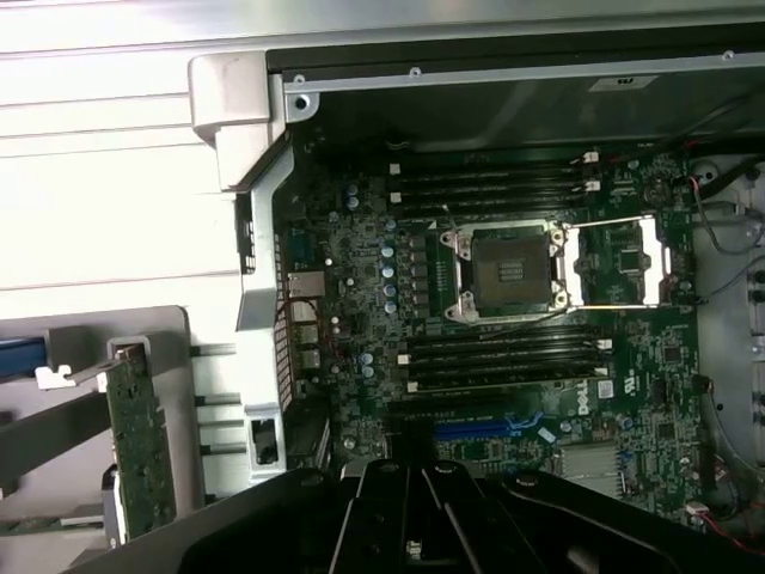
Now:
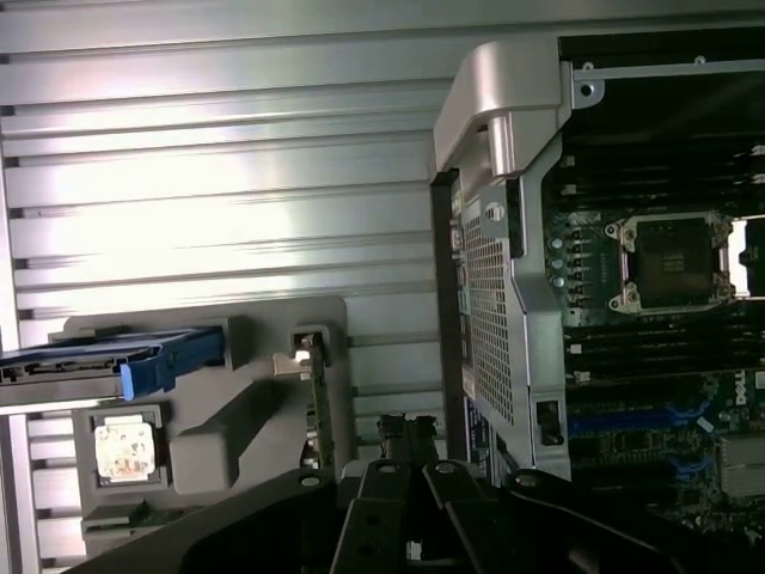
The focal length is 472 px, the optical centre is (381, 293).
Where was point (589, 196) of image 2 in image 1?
[423, 204]
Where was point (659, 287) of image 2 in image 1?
[495, 296]
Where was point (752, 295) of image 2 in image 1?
[588, 304]
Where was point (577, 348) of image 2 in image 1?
[404, 359]
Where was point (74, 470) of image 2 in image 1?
out of view
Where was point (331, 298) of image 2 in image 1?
[171, 308]
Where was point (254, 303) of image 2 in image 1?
[92, 313]
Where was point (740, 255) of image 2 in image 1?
[574, 263]
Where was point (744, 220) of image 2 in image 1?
[576, 228]
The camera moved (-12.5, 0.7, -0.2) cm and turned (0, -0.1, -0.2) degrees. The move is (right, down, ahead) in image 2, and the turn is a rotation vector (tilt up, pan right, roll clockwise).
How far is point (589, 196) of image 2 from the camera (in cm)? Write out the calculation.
Same point in image 1: (423, 204)
Lens distortion: small
Corrected for the turn = (423, 204) rotated by (0, 0.1, 0.2) degrees = (424, 204)
Parallax in x = 424 - 589 = -165 px
Pixels from centre = 424 - 381 = 43 px
Depth = (focal length × move right - pixels from centre × move ahead) / parallax = (472 × (-12.5) - 43 × (-0.2)) / (-165) = (-5900 - (-8.6)) / (-165) = -5891.4 / (-165) = 35.7 cm
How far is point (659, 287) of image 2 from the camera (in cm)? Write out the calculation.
Same point in image 1: (495, 296)
Lens distortion: small
Corrected for the turn = (495, 296) rotated by (0, 0.1, 0.2) degrees = (496, 296)
Parallax in x = 496 - 659 = -163 px
Pixels from centre = 496 - 381 = 115 px
Depth = (focal length × move right - pixels from centre × move ahead) / parallax = (472 × (-12.5) - 115 × (-0.2)) / (-163) = (-5900 - (-23)) / (-163) = -5877 / (-163) = 36.1 cm
